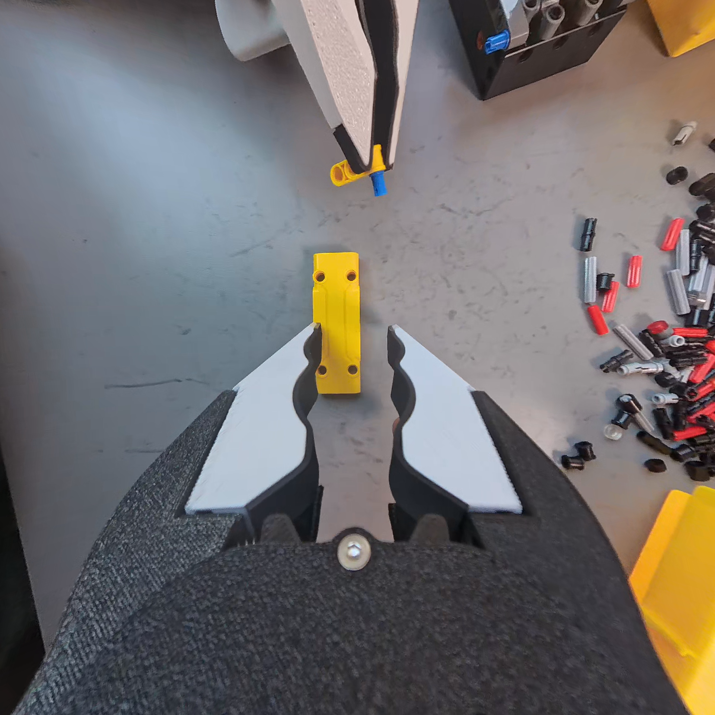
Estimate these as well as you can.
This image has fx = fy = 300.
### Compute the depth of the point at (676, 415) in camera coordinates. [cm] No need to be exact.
16 centimetres

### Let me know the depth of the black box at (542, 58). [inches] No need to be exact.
6 inches

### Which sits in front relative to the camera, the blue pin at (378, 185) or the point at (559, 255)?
The blue pin at (378, 185)

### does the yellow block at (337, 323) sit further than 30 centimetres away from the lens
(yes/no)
No

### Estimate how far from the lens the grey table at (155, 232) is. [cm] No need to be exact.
16 centimetres

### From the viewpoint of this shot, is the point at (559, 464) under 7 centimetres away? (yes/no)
No

